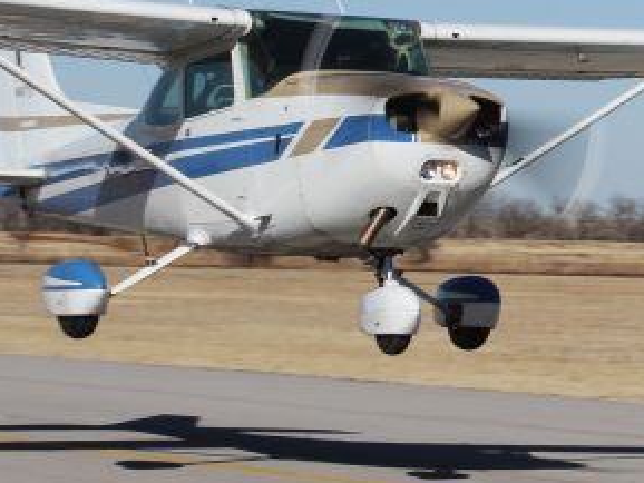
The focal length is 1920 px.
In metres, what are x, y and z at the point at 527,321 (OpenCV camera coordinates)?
(4.17, 1.64, 39.01)

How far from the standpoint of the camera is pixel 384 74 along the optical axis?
42.1ft

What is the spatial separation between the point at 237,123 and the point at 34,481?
2862 millimetres

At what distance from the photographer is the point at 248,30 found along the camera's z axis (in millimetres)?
13774

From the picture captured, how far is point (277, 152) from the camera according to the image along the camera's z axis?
13.4 m

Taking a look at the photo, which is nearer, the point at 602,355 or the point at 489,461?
the point at 489,461

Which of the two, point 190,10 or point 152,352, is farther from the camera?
point 152,352

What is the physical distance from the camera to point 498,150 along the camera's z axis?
12374mm

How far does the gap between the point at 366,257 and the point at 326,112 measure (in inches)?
44.9

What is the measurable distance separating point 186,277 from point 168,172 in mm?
48016

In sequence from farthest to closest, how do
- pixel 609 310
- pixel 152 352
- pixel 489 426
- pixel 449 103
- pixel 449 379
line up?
pixel 609 310
pixel 152 352
pixel 449 379
pixel 489 426
pixel 449 103

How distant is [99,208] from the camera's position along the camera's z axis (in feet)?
52.9

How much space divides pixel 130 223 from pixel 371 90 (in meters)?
3.49

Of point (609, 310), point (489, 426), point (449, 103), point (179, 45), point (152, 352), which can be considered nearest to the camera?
point (449, 103)

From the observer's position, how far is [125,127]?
51.1ft

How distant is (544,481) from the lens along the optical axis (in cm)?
1330

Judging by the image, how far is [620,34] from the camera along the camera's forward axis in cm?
1557

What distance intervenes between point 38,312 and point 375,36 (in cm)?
2817

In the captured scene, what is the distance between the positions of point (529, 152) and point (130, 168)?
4090 millimetres

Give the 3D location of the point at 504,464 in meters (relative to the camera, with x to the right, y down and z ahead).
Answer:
(1.38, 1.69, 14.59)

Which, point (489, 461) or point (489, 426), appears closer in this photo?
point (489, 461)

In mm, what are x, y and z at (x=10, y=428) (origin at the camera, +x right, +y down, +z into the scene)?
(-2760, 1656, 17392)

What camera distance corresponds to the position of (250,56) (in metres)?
13.9
